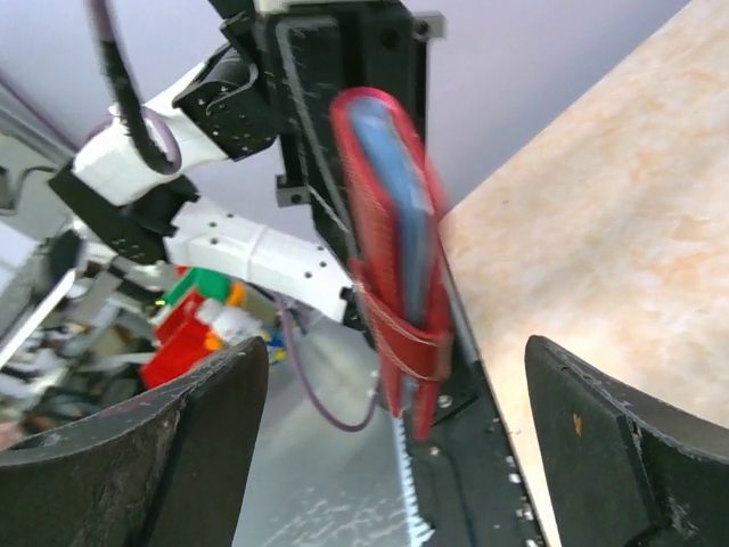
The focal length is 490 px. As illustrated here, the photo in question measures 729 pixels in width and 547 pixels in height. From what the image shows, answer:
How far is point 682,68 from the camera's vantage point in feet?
1.806

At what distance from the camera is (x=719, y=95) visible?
48.7 cm

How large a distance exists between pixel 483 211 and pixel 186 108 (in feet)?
1.519

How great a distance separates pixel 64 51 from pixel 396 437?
641mm

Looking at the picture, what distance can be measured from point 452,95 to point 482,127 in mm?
71

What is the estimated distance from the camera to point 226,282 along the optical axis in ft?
3.181

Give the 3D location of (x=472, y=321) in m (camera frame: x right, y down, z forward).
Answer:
(0.130, 0.058, 0.585)

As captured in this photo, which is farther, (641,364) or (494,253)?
(494,253)

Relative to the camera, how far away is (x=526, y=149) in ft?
2.307

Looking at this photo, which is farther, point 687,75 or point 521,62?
point 521,62

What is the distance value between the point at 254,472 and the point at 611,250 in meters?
0.592

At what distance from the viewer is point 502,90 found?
2.377 ft

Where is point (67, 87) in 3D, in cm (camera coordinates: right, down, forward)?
(-39.5, -24.9, 69.4)

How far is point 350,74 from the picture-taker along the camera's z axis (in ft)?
0.667

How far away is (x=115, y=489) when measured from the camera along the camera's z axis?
0.238 feet

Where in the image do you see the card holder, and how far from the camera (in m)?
[387, 228], 0.123 m

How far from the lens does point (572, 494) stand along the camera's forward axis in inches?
4.07

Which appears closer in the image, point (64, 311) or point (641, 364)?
point (641, 364)
